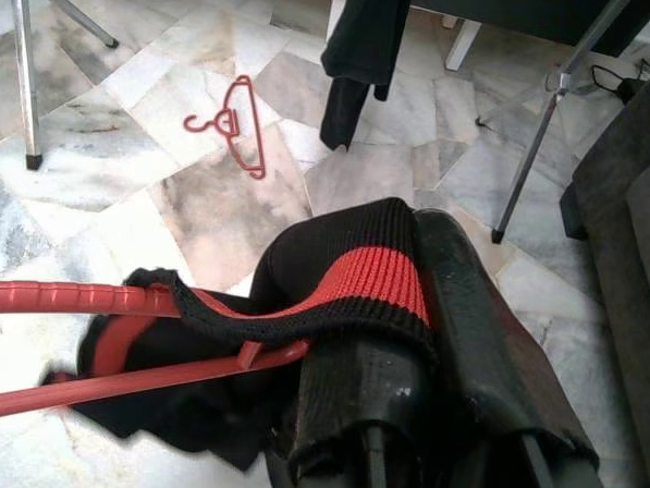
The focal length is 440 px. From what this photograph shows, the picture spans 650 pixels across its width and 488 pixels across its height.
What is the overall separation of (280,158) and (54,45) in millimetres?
651

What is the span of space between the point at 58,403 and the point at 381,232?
125 mm

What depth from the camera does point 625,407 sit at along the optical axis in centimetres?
87.6

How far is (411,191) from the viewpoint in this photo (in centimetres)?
105.9

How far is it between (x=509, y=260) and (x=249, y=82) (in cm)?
78.9

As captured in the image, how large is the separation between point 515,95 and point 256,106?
2.560 ft

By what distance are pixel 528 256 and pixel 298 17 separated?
37.62 inches

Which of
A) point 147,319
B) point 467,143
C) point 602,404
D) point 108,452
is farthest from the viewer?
point 467,143

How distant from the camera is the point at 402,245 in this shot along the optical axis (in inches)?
2.80

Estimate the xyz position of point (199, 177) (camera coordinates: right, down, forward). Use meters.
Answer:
(-0.279, -0.150, 0.978)

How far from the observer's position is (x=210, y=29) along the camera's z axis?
1.221 metres

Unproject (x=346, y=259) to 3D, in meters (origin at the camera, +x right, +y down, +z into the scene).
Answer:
(0.004, 0.003, 0.071)

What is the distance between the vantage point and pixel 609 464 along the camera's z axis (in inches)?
32.28

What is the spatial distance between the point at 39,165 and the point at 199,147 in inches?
13.09

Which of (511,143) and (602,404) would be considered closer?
(602,404)

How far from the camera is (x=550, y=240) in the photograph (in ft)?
3.453

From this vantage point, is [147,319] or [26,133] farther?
[26,133]

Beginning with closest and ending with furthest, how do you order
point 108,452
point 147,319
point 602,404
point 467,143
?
point 147,319 → point 108,452 → point 602,404 → point 467,143

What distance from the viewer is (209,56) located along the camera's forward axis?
1169 millimetres

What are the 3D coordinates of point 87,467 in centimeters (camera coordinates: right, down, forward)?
(-37.3, 35.2, 68.8)

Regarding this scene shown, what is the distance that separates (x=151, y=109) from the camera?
3.433 ft

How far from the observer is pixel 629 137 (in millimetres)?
886
